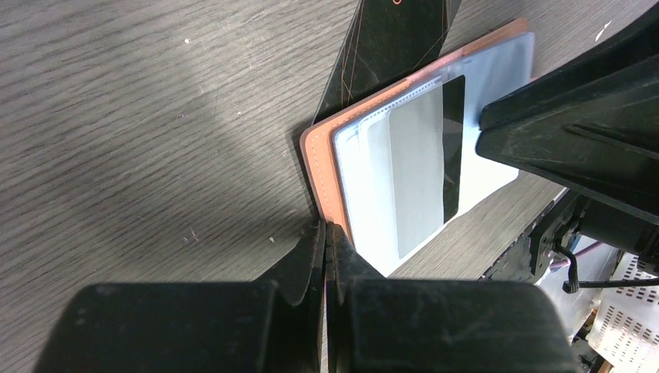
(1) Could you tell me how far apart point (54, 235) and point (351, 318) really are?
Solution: My estimate is 9.8 cm.
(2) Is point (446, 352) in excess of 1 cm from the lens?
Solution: Yes.
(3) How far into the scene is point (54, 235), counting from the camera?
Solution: Roughly 9.2 cm.
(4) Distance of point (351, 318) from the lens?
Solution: About 3.4 cm.
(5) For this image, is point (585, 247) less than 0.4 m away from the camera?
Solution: No.
